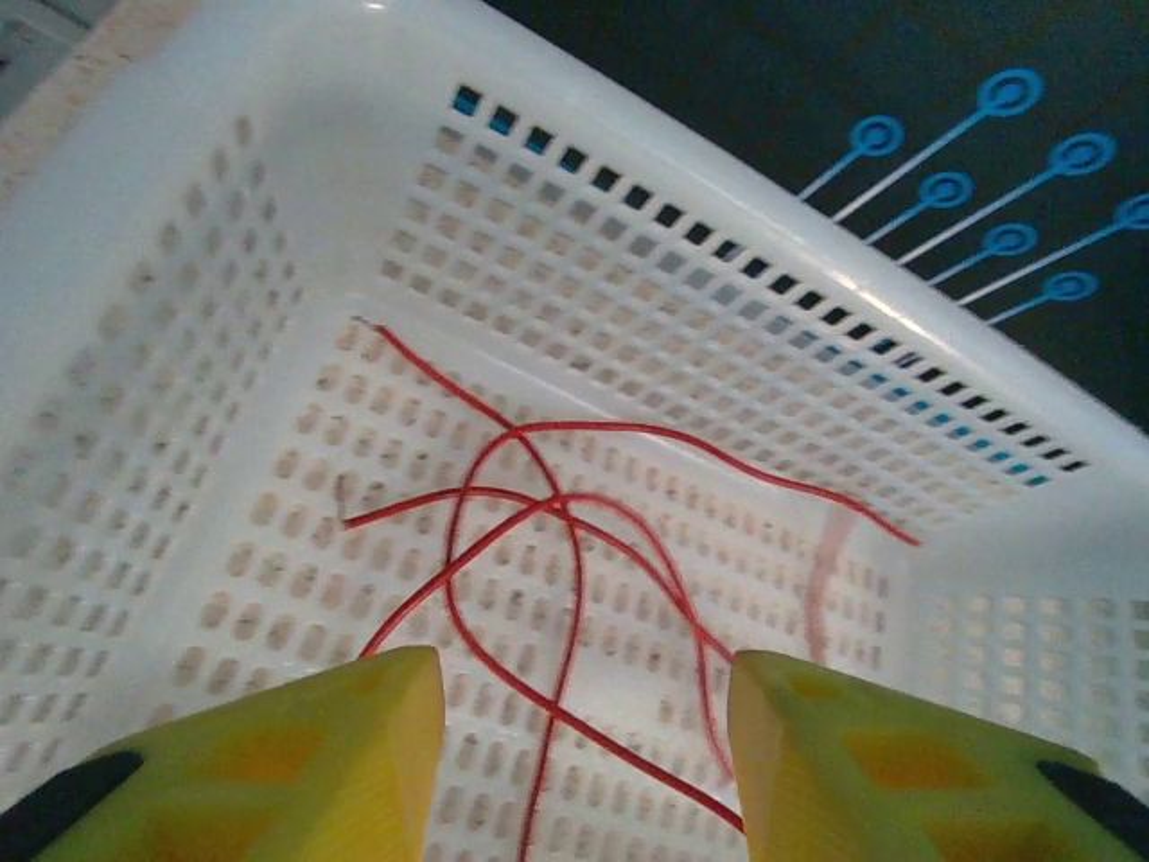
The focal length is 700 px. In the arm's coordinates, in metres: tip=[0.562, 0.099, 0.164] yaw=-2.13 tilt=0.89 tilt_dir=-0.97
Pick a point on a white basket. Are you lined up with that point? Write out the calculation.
White basket: pixel (284, 178)
Spot straight below the gripper: (384, 671)
Offset right in the picture ≈ -0.048 m
Offset up in the picture ≈ 0.118 m
Picture right, in the arm's axes = (cos(yaw), sin(yaw)) = (cos(-2.13), sin(-2.13)) = (-0.531, -0.848)
Picture up, in the arm's axes = (-sin(yaw), cos(yaw)) = (0.848, -0.531)
Move = offset right · picture right + offset up · picture up = -0.048 · (-0.531, -0.848) + 0.118 · (0.848, -0.531) = (0.126, -0.022) m
Goal = tip + move = (0.562, 0.099) + (0.126, -0.022) = (0.688, 0.077) m
Distance to move = √(0.126² + (-0.022)²) = 0.128 m
Lined up (within 0.02 m)? 0.128 ≥ 0.02, so no
